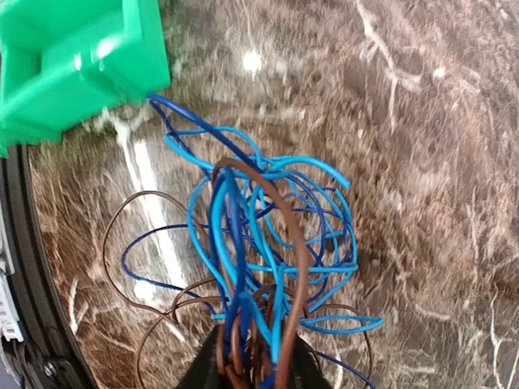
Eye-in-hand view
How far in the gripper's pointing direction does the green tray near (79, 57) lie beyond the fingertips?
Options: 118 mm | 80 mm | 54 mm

80 mm

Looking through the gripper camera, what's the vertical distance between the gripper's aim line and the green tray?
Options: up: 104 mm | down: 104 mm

up: 104 mm

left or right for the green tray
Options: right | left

left

